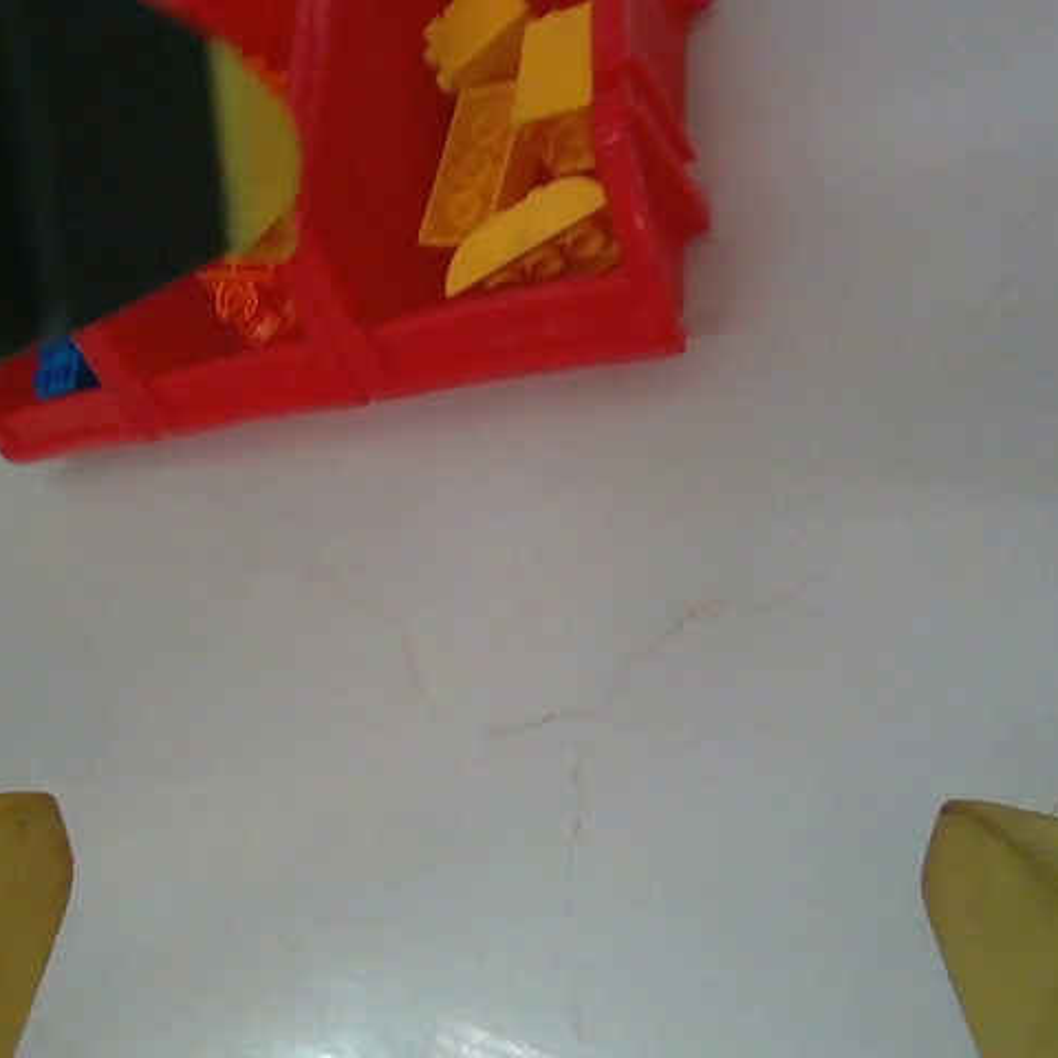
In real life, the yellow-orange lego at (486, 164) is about 61 millimetres long.
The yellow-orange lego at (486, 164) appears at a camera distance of 320 millimetres.
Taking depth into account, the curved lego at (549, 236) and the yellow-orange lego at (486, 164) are 58 millimetres apart.
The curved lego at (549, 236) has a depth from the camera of 283 millimetres.
